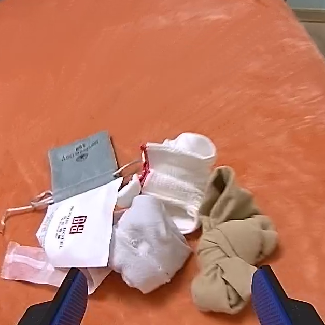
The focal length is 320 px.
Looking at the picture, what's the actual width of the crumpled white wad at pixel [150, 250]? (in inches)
Around 2.2 inches across.
